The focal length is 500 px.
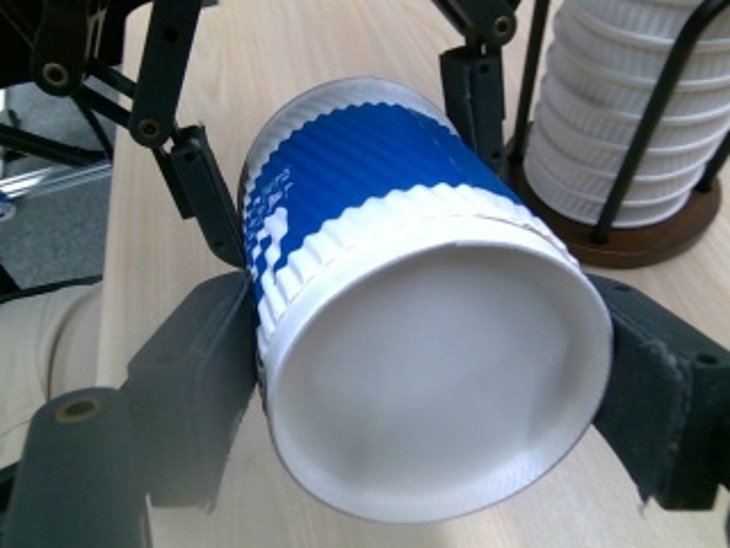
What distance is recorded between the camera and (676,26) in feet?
0.518

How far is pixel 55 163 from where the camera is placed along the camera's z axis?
1.297 metres

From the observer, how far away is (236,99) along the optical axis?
349mm

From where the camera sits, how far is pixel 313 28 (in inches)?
15.33

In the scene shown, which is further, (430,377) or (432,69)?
(432,69)

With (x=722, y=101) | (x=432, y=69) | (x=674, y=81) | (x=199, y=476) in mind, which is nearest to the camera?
(x=199, y=476)

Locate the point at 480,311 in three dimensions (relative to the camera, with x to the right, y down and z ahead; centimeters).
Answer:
(1.7, 0.6, 7.5)

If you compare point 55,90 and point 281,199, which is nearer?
point 281,199

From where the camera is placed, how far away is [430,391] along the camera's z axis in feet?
0.264

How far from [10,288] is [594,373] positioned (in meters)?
0.582

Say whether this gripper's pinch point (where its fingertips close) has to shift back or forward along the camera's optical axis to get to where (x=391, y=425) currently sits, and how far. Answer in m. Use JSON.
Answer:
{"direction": "back", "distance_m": 0.030}

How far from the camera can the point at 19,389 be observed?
307 millimetres

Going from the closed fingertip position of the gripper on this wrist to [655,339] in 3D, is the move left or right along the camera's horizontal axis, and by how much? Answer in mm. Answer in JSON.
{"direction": "right", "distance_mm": 35}

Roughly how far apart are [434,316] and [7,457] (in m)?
0.317

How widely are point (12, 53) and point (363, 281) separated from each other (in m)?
1.506

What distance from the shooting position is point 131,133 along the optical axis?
0.405 ft

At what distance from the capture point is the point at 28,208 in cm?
122.1

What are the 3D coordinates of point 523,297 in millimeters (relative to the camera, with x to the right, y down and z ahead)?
(24, 4, 74)

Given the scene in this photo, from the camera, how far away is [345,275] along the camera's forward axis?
66mm

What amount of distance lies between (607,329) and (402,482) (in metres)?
0.043

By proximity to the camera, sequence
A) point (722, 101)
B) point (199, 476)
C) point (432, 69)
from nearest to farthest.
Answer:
point (199, 476) < point (722, 101) < point (432, 69)

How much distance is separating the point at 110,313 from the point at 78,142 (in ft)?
4.270

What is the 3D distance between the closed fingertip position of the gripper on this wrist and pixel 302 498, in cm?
12.1

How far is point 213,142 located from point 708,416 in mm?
313

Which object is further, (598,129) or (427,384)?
(598,129)

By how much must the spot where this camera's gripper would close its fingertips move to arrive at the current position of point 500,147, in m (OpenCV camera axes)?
(0.034, -0.046, 0.044)

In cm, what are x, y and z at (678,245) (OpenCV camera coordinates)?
(14.5, -1.3, 22.8)
